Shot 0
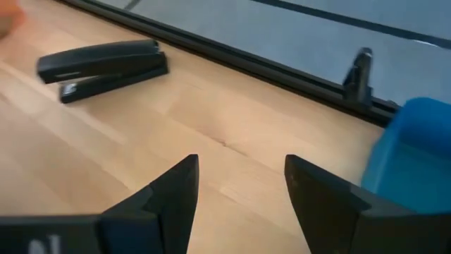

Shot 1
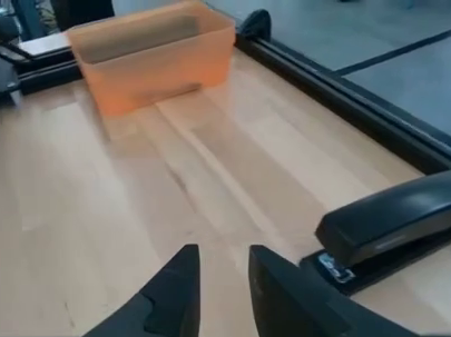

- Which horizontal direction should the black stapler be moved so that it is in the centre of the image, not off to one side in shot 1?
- Left.
